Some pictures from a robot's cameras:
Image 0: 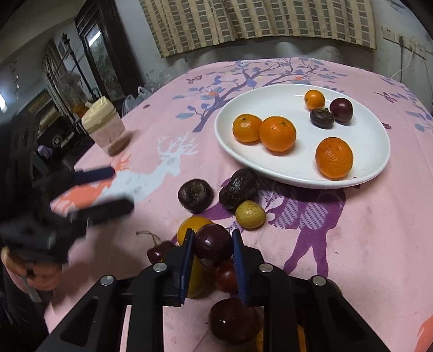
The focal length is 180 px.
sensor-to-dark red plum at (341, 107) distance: 0.21 m
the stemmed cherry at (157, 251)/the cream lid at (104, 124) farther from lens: the cream lid
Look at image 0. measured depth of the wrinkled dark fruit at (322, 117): 0.22 m
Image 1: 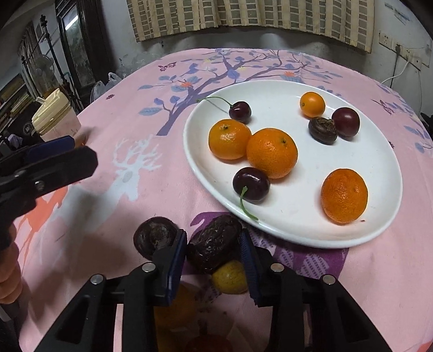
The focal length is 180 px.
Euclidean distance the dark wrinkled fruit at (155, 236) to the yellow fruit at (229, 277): 0.06 m
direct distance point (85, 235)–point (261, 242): 0.18 m
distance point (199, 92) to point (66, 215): 0.29 m
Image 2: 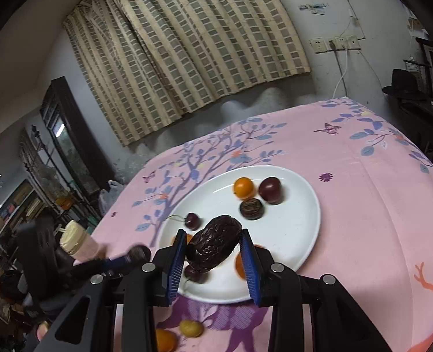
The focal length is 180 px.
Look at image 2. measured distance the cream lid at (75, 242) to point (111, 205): 0.98 m
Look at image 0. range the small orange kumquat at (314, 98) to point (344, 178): 0.16 m
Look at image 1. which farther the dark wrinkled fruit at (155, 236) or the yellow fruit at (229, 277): the dark wrinkled fruit
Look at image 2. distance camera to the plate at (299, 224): 0.22 m
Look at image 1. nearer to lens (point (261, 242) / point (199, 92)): point (261, 242)
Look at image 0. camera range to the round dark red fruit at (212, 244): 0.10 m
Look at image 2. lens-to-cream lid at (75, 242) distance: 0.29 m
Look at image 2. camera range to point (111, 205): 1.16 m
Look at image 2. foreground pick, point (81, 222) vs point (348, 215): point (348, 215)
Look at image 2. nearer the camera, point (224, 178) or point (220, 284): point (220, 284)
